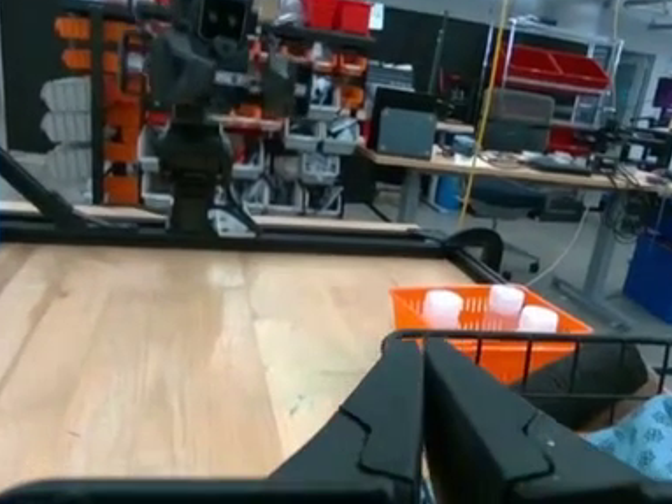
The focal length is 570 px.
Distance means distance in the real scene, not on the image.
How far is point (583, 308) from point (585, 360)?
2.889 meters

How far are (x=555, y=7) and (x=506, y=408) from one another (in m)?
5.776

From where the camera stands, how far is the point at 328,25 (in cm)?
220.9

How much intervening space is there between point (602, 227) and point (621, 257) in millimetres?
613

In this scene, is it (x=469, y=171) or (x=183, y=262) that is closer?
(x=183, y=262)

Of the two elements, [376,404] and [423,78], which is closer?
[376,404]

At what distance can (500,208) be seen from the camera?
10.408ft

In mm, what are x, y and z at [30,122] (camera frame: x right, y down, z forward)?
(-2179, -926, 4186)

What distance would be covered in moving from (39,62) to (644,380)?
455.3cm

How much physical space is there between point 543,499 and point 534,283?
3347mm

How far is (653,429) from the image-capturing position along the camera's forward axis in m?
0.246

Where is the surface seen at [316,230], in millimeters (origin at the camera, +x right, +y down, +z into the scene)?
(-25, -28, 789)

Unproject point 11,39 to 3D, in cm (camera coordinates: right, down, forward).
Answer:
(-222.2, -145.4, 402.9)

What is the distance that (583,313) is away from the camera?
9.643 feet

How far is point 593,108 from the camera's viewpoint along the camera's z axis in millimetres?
4609

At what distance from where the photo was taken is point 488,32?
194.24 inches

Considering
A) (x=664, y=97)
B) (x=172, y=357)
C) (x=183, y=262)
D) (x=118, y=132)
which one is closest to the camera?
(x=172, y=357)

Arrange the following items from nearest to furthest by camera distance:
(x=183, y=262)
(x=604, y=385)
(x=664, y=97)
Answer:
(x=604, y=385), (x=183, y=262), (x=664, y=97)

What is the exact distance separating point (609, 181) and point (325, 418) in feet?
7.994

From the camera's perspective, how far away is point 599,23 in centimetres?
505.9

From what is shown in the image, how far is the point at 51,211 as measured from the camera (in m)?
0.656

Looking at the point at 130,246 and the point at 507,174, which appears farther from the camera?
the point at 507,174

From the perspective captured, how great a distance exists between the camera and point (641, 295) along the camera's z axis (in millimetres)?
3104
